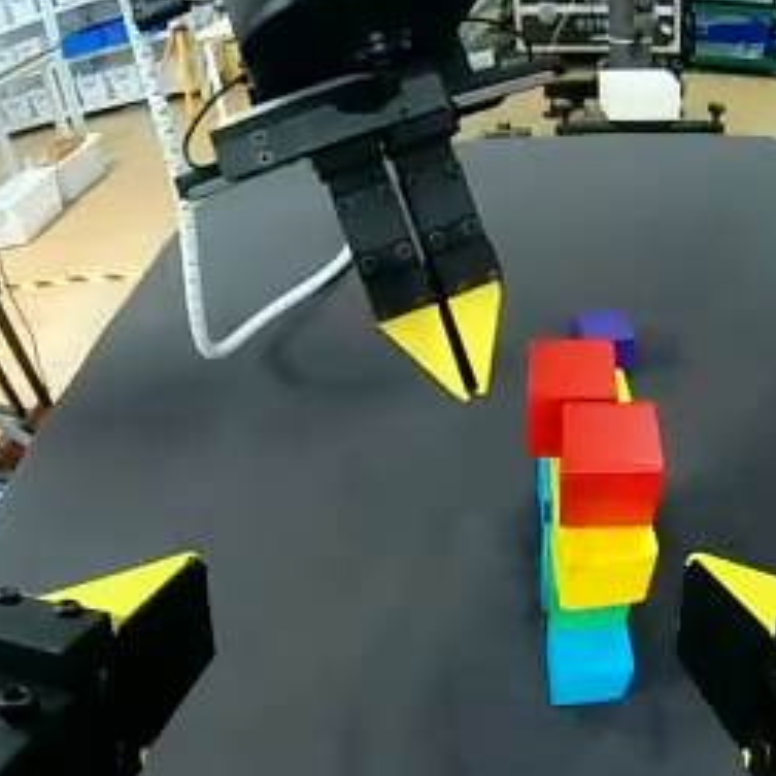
Q1. Compared with panning left, does panning the camera right carry more or less chance of the red cube at pixel (610, 468) blocking the middle of the view?
(A) more (B) less
A1. A

Q2. If y grows downward from the top of the photo, does the red cube at pixel (610, 468) have a smaller y than the blue cube at pixel (588, 660)?
(A) no (B) yes
A2. B

Q3. Suppose two copies of the blue cube at pixel (588, 660) slid sideways at the same speed in opposite directions. Which way, right or left, is the one that exits the photo last going?
(A) right (B) left
A3. B

